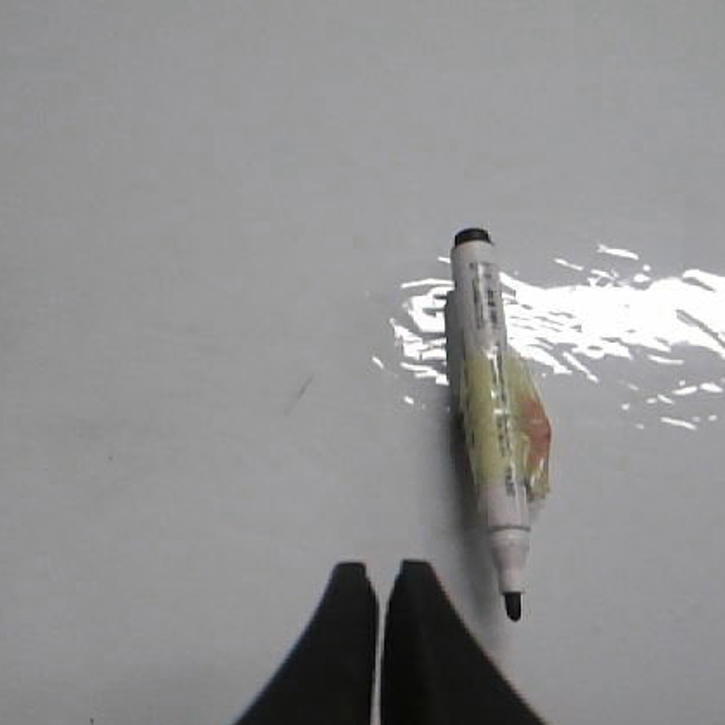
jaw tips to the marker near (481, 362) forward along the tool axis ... 0.16 meters
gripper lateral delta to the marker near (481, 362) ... 0.03 meters right
